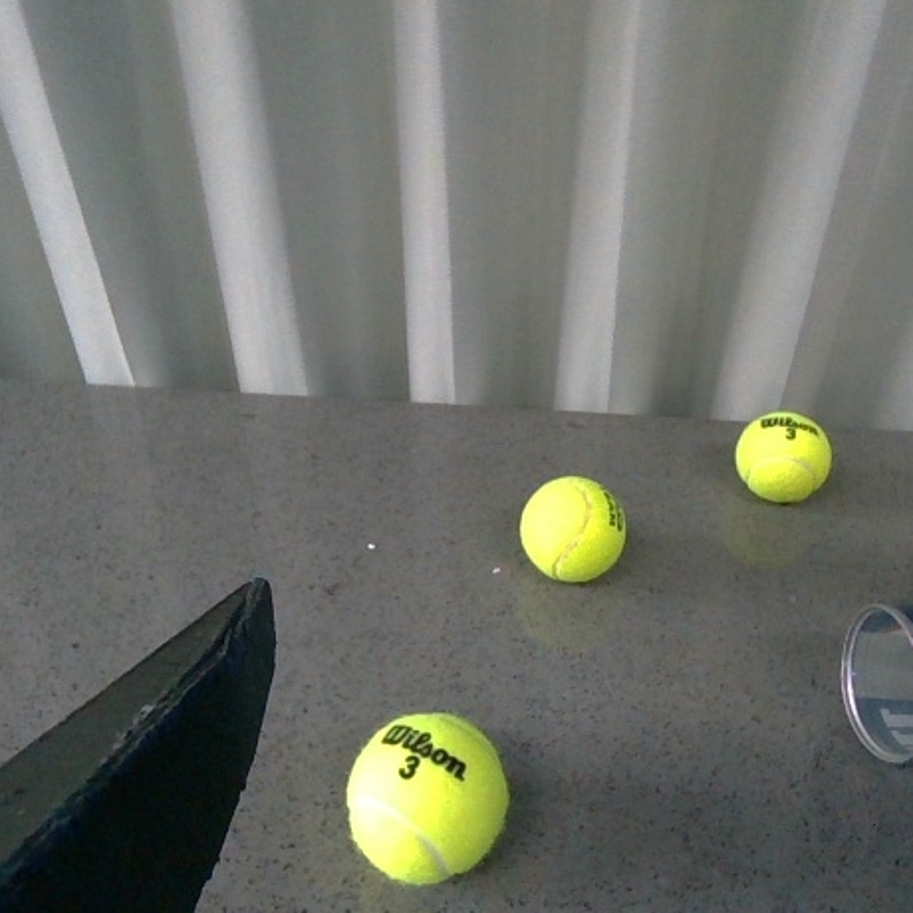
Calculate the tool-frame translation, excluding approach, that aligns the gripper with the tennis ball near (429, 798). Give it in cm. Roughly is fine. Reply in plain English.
Translate 4 centimeters left and 21 centimeters down.
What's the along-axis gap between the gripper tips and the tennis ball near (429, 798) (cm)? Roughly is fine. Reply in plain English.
12 centimeters in the pointing direction.
